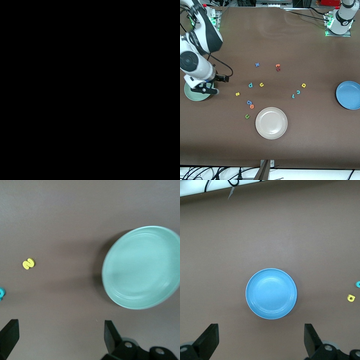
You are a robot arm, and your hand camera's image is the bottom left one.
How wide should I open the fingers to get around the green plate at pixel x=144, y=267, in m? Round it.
Maybe 0.20 m.
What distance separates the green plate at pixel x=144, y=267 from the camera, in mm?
I'd say 347 mm.
